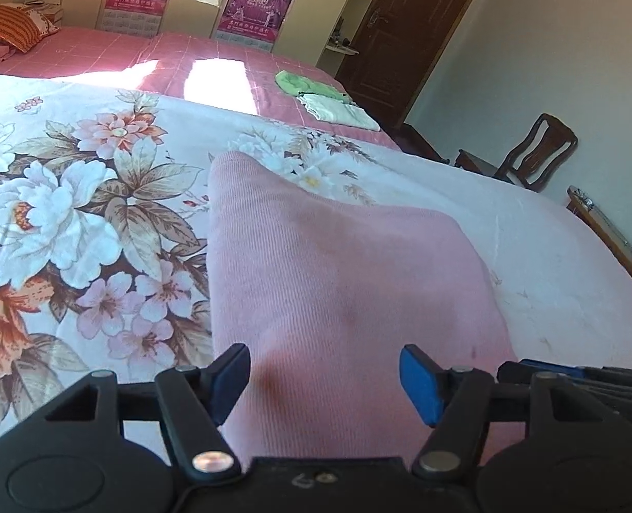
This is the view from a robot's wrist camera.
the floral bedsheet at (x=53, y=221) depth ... 9.1 inches
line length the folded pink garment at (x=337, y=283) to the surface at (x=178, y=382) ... 5.3 inches
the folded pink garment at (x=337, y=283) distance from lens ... 8.5 inches
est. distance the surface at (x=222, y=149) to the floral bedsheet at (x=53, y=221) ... 7.8 inches
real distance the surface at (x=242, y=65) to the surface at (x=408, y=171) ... 50.2 inches
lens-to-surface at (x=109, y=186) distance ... 11.0 inches
